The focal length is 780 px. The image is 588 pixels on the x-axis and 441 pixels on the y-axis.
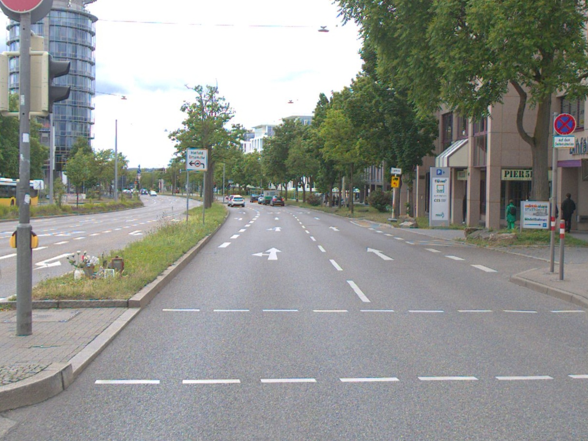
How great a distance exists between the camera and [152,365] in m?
7.04

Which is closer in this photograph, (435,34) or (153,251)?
(153,251)

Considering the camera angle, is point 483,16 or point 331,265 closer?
point 331,265

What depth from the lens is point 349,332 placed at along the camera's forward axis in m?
9.09

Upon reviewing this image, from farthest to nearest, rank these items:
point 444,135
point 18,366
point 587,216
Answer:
point 444,135 → point 587,216 → point 18,366

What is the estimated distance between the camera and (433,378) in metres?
6.66

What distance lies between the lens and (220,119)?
2745 inches

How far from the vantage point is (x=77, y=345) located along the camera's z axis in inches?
308

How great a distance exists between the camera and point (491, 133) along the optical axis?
124 feet

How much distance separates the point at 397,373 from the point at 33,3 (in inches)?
208

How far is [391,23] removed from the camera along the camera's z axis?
85.2 ft

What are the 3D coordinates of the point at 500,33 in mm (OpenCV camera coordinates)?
(5764, -4964, 21538)

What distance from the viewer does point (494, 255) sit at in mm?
21577

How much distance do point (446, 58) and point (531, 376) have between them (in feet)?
60.1

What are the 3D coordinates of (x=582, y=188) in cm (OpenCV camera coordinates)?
(1402, -146, 3770)

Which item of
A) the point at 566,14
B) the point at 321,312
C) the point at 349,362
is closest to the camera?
the point at 349,362

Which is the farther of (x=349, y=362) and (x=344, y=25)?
(x=344, y=25)

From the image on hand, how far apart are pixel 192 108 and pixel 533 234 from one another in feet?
187

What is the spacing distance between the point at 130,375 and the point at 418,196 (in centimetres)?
5142

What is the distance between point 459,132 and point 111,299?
3726 centimetres

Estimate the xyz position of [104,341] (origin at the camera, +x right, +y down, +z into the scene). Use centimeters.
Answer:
(-193, 118, 797)

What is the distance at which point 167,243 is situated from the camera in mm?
22205

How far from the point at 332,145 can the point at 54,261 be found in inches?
2027
